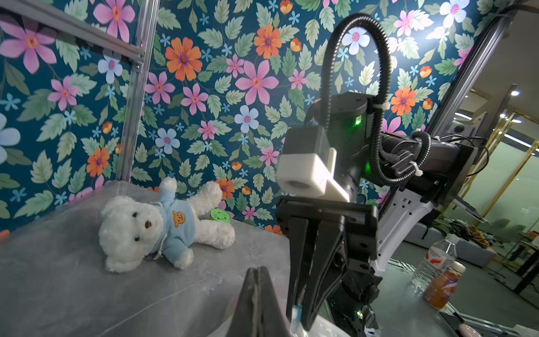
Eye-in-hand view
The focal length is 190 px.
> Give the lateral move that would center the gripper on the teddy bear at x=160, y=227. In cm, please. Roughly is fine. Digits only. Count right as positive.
-22
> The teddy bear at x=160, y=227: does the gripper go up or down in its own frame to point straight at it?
down
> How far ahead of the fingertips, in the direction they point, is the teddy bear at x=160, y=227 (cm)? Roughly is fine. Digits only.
25
